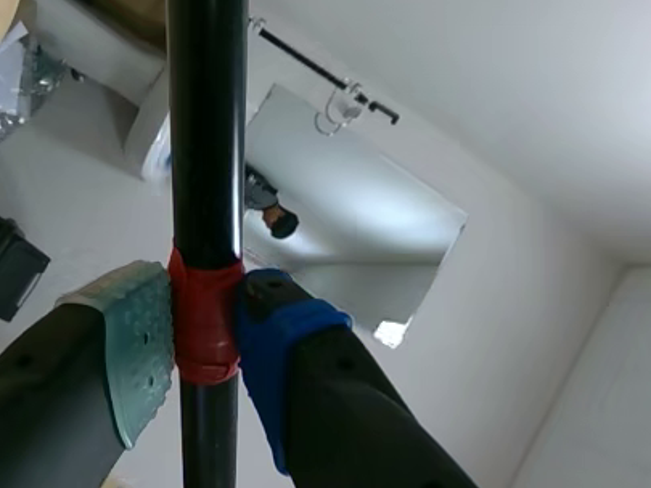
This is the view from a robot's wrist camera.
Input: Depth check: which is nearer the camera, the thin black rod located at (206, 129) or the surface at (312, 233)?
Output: the thin black rod located at (206, 129)
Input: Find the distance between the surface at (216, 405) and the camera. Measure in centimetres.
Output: 12.4 centimetres
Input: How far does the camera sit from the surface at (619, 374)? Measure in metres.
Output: 2.405 metres
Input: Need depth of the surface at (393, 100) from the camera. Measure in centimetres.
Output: 247.2 centimetres
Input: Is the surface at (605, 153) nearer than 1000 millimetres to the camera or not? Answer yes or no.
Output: no
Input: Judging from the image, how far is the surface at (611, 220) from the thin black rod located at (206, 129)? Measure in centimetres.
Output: 264.1 centimetres
